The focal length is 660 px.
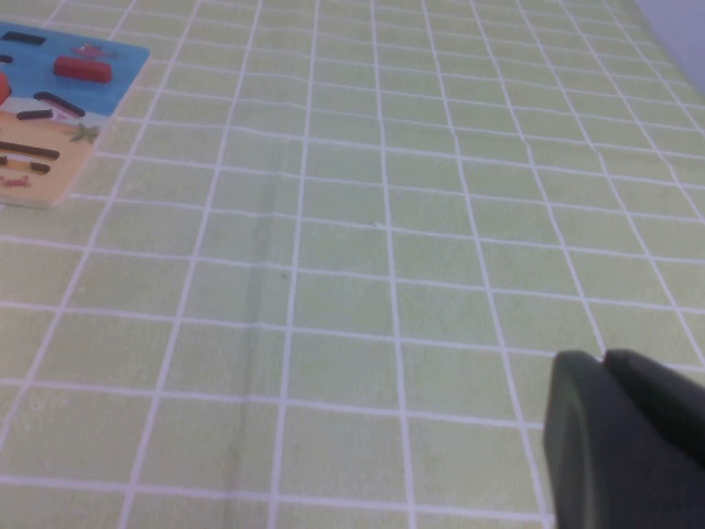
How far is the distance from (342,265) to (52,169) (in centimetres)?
15.9

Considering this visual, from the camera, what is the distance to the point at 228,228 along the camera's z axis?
33.1 centimetres

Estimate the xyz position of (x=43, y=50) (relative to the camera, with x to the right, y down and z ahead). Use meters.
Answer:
(-0.193, -0.144, 0.433)

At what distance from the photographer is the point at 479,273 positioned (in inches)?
12.97

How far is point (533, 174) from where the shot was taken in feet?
1.332

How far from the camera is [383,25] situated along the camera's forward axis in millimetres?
550

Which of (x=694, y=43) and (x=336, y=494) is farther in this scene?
(x=694, y=43)

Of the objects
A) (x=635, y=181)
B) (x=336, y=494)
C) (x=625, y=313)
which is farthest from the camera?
(x=635, y=181)

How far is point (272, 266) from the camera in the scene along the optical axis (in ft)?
1.031

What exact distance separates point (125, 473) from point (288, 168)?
20.2 cm

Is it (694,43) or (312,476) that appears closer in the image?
(312,476)

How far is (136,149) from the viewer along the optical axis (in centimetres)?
37.2

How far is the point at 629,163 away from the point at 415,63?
0.566 feet

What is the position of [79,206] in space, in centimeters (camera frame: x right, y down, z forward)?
(-12.9, -3.2, 32.9)

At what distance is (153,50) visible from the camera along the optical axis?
46.5 centimetres

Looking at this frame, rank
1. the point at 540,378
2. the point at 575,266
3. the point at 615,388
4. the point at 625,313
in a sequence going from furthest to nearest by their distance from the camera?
the point at 575,266 > the point at 625,313 > the point at 540,378 > the point at 615,388

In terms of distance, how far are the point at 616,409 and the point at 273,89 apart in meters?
0.395

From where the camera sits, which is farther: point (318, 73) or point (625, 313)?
point (318, 73)

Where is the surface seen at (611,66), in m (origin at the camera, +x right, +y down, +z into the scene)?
(0.218, -0.168, 0.547)

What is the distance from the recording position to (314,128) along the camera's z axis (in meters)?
0.413

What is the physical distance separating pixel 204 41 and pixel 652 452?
47.9 cm

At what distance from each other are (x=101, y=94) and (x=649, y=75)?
420 mm

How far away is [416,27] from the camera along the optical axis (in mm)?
557
